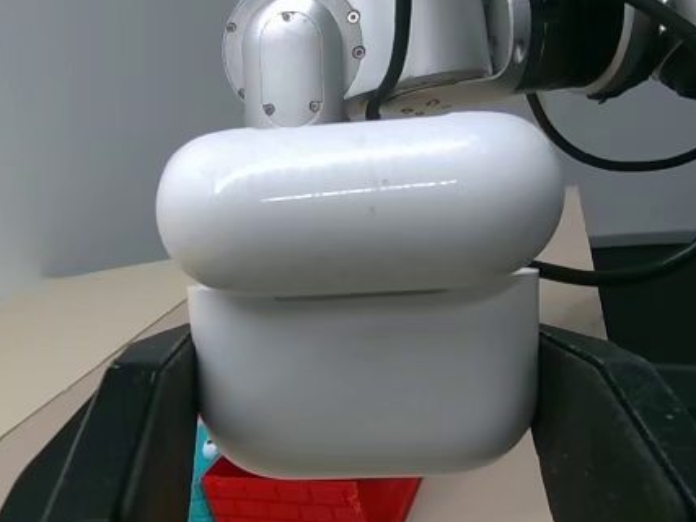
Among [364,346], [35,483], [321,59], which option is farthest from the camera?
[321,59]

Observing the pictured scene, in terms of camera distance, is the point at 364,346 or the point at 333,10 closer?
the point at 364,346

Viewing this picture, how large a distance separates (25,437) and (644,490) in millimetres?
414

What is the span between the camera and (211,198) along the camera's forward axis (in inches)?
2.94

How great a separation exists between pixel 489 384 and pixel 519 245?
1.9cm

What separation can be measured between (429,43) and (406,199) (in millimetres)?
198

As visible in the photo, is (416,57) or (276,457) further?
(416,57)

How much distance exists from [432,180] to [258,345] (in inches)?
1.26

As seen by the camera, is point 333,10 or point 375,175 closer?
point 375,175

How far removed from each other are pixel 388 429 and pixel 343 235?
30 mm

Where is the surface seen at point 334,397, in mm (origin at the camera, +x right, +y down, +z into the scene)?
(-2, 19, 88)

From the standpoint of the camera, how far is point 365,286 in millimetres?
81

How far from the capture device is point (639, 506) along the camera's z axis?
65mm

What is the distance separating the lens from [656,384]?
74mm

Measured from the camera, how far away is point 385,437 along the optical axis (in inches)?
3.48

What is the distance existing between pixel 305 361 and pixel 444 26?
0.204m

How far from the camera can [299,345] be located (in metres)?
0.086

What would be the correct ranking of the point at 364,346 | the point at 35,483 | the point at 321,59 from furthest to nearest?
the point at 321,59 > the point at 364,346 > the point at 35,483

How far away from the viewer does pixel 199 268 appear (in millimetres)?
78

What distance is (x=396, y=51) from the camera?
0.248 metres

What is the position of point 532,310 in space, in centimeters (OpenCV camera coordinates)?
(2.5, 0.7, 8.8)

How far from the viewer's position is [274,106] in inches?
9.95

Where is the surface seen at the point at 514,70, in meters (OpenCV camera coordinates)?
(0.067, -0.077, 0.272)
